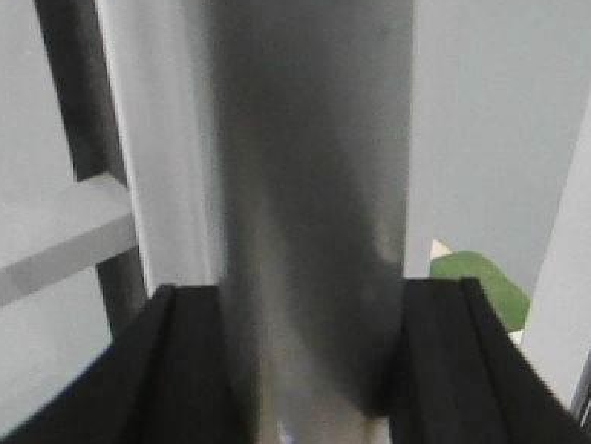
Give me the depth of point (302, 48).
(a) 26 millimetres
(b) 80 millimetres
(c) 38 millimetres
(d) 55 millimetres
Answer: b
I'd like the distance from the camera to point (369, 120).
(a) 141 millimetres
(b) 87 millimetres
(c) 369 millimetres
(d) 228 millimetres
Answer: b
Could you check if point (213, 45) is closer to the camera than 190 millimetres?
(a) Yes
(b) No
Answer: a
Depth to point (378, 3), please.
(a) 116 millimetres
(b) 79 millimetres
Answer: b
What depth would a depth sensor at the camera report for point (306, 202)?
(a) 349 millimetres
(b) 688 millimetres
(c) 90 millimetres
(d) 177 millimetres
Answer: c
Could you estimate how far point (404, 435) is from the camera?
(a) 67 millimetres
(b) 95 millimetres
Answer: b
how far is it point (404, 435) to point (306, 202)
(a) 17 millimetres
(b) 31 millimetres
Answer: b
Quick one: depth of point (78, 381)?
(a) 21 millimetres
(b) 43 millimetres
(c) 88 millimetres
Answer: c
